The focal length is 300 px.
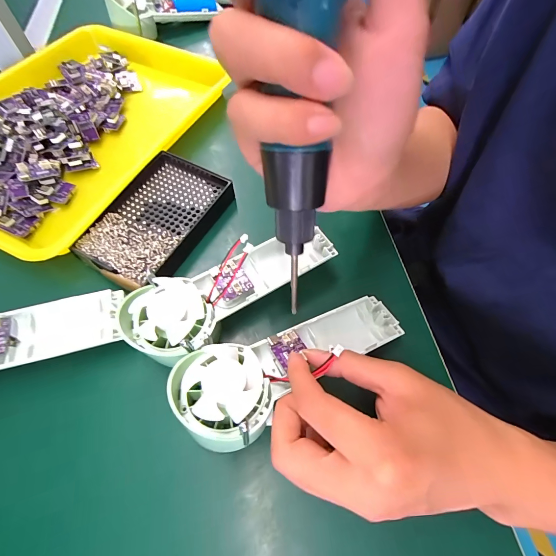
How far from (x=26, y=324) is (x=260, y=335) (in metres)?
0.178

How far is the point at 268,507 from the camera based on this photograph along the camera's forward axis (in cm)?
19.6

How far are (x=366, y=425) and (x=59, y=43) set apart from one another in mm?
545

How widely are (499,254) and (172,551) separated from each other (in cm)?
31.2

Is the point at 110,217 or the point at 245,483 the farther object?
the point at 110,217

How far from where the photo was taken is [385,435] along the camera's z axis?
0.145m

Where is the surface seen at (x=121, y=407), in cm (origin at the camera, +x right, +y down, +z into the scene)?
(-12.8, 10.6, 24.4)

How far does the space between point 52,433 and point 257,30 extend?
0.291 metres

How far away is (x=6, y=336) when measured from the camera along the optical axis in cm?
21.8

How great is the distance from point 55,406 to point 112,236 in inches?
5.75

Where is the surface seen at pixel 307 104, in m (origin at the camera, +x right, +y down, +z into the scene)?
(0.011, -0.066, 0.114)

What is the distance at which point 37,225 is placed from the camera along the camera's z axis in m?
0.288

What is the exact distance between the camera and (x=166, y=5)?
0.452m

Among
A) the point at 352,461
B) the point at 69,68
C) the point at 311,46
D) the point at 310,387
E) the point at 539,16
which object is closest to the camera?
the point at 311,46

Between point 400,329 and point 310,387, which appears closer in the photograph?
point 310,387

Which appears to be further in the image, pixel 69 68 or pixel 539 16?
pixel 69 68

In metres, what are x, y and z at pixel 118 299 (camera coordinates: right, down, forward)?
(-0.125, 0.017, 0.234)

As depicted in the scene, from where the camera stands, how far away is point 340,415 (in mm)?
155

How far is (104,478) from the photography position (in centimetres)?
21.5

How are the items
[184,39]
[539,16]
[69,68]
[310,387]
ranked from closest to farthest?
[310,387], [539,16], [69,68], [184,39]

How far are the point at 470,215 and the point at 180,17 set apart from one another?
50.9cm

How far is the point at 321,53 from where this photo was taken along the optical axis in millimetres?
105

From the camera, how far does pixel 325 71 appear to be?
108mm
